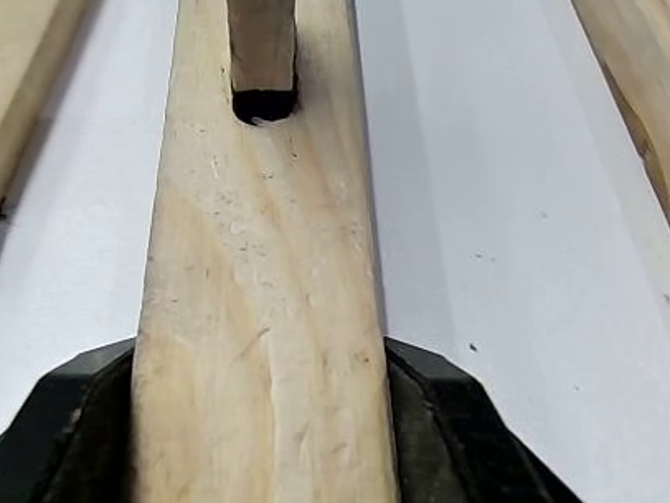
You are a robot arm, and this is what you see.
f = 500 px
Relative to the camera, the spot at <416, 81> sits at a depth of 5.7 inches.
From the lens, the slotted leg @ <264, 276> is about 3.4 inches away.
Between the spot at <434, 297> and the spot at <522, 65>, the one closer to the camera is the spot at <434, 297>.
